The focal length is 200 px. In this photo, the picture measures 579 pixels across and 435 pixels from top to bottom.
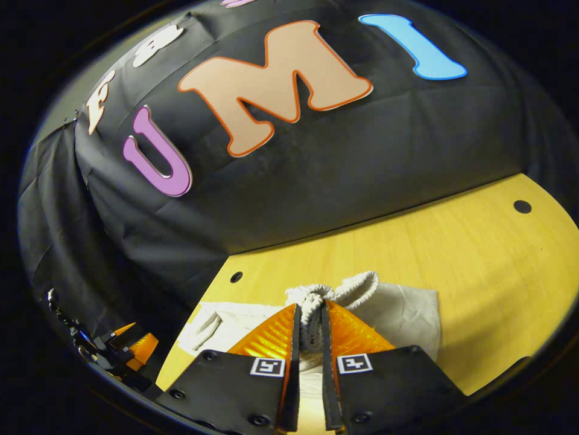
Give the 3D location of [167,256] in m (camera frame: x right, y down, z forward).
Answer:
(-0.524, 0.180, 0.691)

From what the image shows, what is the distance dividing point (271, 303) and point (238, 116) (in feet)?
1.606

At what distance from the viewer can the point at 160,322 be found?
73.6 centimetres

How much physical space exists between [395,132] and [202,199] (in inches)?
21.25

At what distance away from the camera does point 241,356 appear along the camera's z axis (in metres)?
0.060

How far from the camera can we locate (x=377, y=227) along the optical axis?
0.451 metres

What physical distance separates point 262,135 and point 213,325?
55.0 centimetres

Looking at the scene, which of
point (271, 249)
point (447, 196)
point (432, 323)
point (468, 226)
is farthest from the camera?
point (271, 249)

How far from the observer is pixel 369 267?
0.362m

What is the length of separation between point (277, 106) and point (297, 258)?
1.426ft

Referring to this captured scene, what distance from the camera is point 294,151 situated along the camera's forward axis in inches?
15.89

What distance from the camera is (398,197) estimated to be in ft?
1.386

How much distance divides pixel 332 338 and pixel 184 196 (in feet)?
1.916

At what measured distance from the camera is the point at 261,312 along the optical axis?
0.382 meters

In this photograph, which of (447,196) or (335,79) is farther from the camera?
(447,196)

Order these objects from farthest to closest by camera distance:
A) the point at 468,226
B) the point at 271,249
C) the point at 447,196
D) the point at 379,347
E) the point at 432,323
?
the point at 271,249, the point at 447,196, the point at 468,226, the point at 432,323, the point at 379,347

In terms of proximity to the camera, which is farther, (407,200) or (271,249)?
(271,249)

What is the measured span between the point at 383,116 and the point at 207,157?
42.1cm

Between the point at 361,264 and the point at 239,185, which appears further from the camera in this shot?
the point at 239,185

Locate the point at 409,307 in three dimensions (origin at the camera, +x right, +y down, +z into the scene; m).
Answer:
(0.171, 0.149, 0.213)

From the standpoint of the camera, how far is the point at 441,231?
31.6cm

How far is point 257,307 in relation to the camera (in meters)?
0.409

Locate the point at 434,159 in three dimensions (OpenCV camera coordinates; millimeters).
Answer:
(331, -157, 337)
